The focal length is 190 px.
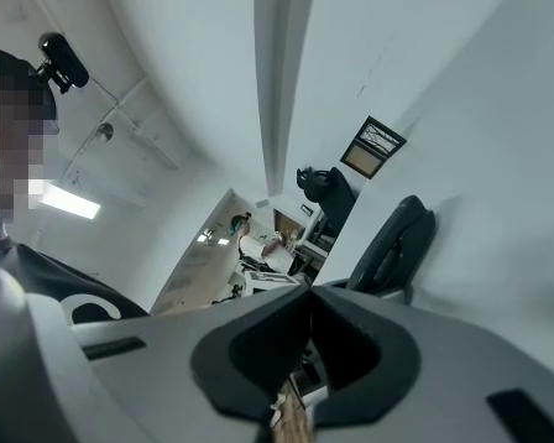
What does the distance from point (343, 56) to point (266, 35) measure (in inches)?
13.81

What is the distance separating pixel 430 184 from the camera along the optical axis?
25.4 centimetres

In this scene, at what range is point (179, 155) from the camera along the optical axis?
2.932m

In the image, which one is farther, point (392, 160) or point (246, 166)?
point (246, 166)

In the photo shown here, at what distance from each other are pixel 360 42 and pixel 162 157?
3141 mm

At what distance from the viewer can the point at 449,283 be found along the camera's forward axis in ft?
0.479

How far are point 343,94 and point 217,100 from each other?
0.932 meters

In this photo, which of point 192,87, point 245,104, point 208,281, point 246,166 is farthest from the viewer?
point 208,281

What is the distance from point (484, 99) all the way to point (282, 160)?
1.672 metres

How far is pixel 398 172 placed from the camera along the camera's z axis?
42.0 centimetres

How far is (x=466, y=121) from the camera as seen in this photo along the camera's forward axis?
7.58 inches

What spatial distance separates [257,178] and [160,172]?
6.288 ft

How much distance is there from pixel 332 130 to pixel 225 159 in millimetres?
1751

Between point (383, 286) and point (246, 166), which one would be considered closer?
point (383, 286)

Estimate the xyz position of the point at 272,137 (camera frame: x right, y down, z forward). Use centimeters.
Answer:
(-5.5, -68.1, 146.0)

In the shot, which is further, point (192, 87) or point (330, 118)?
point (192, 87)

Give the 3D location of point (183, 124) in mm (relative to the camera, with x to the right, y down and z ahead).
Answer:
(-1258, -1196, 2195)

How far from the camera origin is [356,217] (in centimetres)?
60.1

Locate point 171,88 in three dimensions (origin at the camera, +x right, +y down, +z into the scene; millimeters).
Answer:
(-1067, -1190, 1462)

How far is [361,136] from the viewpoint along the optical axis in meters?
0.552

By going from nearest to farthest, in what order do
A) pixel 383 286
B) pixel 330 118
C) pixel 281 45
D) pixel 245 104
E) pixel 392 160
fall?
pixel 383 286, pixel 392 160, pixel 281 45, pixel 330 118, pixel 245 104

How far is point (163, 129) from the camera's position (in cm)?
228.0

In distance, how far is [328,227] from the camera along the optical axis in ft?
4.560
